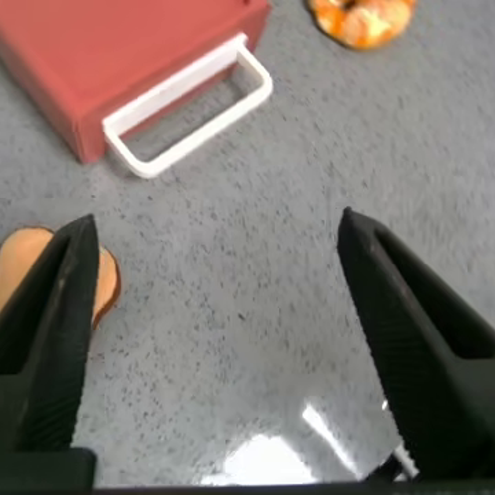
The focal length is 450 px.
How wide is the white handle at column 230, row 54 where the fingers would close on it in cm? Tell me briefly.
It measures about 5.8 centimetres.
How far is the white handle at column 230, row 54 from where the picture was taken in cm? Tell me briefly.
The camera is 38.2 centimetres from the white handle at column 230, row 54.
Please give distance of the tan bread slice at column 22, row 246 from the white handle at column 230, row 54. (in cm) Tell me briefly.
They're about 23.7 centimetres apart.
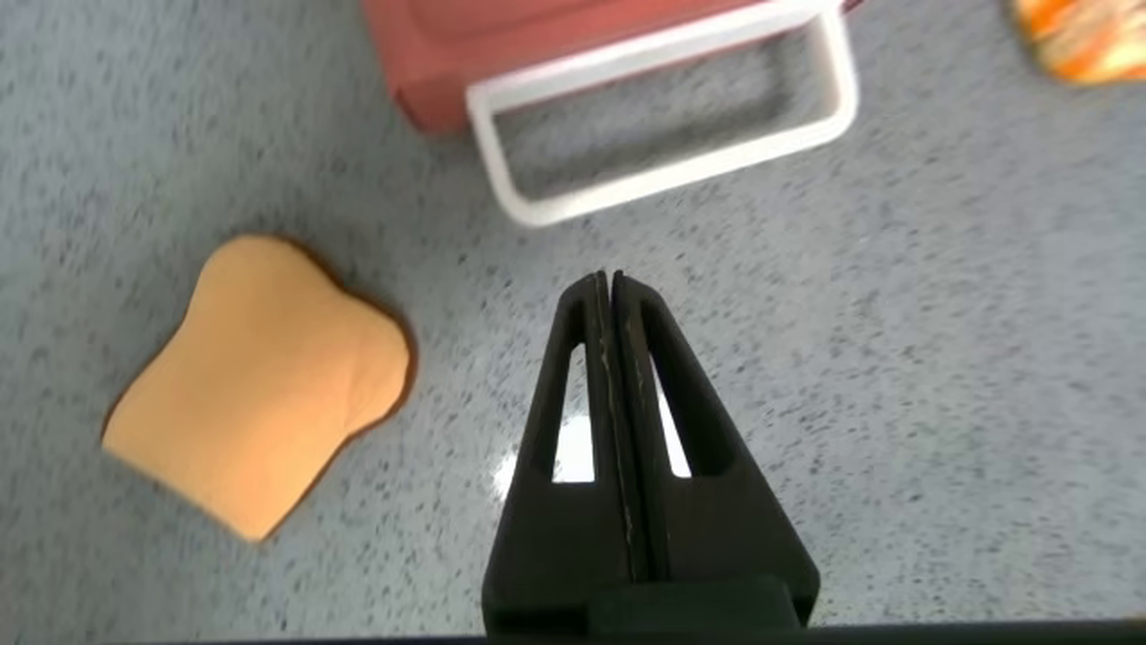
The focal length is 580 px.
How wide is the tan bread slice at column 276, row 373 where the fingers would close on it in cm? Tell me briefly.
It measures about 8.0 centimetres.
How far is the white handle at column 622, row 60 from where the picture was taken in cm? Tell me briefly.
The camera is 20.9 centimetres from the white handle at column 622, row 60.
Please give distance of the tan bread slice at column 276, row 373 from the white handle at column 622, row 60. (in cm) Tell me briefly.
They're about 18.2 centimetres apart.
